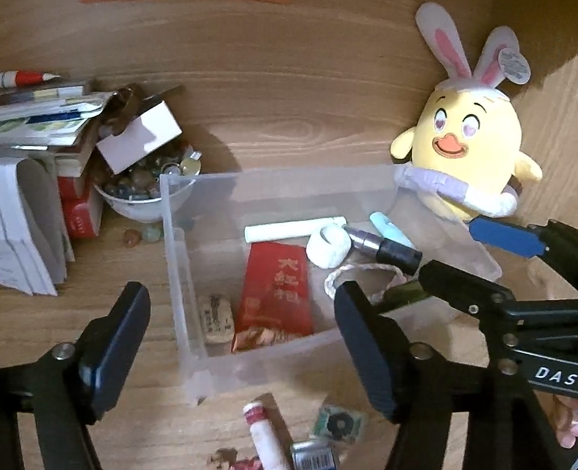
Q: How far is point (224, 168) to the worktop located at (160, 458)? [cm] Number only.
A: 31.6
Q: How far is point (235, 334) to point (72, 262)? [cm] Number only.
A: 17.3
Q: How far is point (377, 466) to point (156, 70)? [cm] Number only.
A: 39.4
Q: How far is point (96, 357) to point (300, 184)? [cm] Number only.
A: 24.6
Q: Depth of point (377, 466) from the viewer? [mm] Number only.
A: 179
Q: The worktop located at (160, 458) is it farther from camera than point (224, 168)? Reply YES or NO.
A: NO
